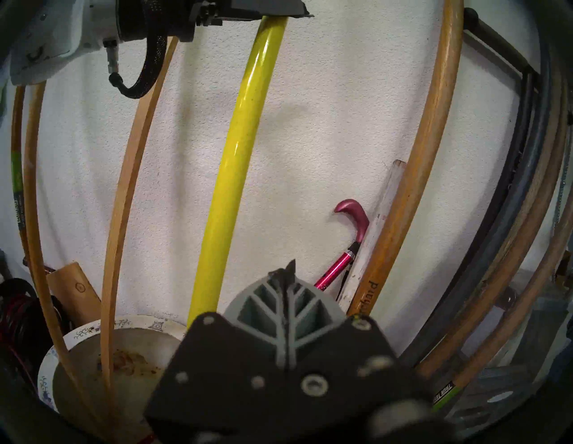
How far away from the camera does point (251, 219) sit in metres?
0.394

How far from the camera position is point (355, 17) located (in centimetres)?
28.6

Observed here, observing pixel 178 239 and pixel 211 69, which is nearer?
pixel 211 69

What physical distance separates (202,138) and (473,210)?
1.660ft

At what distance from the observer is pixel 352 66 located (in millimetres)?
312

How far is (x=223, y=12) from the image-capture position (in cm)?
16.4

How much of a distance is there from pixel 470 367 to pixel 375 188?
358 mm

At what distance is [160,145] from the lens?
364 mm

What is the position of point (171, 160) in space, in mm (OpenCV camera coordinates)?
(-199, -101, 371)

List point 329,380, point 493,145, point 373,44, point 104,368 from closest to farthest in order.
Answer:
1. point 329,380
2. point 373,44
3. point 493,145
4. point 104,368

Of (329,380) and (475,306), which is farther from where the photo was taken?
(475,306)

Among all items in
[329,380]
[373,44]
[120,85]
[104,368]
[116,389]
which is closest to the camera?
[329,380]

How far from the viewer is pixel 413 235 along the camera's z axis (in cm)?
38.3

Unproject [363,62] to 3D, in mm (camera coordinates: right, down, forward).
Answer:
(125, -241, 308)

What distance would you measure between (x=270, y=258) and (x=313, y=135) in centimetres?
23.3

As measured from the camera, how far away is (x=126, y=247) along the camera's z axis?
0.434 meters

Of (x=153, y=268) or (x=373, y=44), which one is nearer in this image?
(x=373, y=44)

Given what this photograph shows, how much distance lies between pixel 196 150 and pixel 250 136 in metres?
0.227

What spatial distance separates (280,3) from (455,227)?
17.37 inches

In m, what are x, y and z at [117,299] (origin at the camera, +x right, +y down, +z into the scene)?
(-0.415, 0.206, 0.485)

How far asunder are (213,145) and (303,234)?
0.718 feet

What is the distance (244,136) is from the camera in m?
0.175

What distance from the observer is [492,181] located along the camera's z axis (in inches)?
13.43
